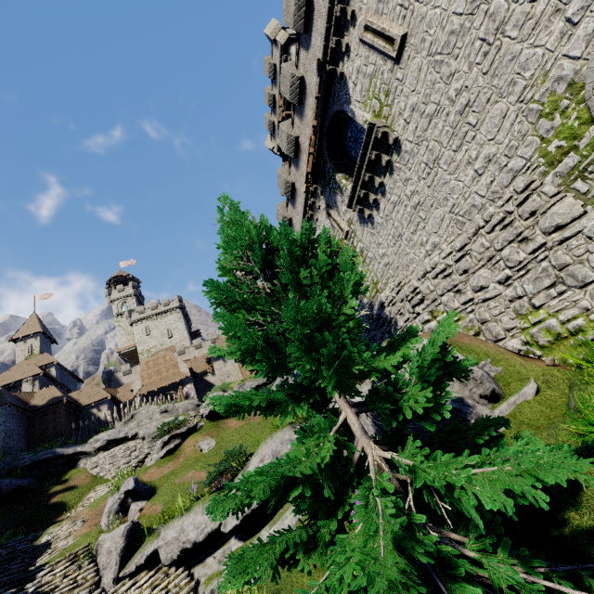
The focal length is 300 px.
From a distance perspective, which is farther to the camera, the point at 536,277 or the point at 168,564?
the point at 168,564

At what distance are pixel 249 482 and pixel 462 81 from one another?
11375 mm

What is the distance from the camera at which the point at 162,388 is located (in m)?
35.3

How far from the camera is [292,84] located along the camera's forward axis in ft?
51.3

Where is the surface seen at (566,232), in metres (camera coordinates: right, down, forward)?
(6.62, -1.58, 7.30)

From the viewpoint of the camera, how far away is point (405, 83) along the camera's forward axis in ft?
34.5

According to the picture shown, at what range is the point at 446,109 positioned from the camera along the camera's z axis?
9438 millimetres

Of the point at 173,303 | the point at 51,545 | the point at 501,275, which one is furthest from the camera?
the point at 173,303

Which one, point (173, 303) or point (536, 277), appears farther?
point (173, 303)

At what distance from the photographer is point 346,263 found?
4395 mm

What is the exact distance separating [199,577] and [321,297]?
11.7 meters

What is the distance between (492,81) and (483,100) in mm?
463

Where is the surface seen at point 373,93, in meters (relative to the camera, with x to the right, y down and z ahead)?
(3.08, -8.19, 11.95)

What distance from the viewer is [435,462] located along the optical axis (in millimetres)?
3166

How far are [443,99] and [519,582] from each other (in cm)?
1145

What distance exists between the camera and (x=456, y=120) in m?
9.27

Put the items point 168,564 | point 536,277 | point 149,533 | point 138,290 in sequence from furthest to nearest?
point 138,290
point 149,533
point 168,564
point 536,277

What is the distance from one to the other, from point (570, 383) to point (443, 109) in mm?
8578

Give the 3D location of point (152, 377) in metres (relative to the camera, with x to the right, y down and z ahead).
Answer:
(-17.42, 9.69, 35.84)

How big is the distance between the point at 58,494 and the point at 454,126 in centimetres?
3081

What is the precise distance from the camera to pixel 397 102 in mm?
11039

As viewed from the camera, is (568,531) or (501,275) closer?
(568,531)

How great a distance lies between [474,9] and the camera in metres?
7.90
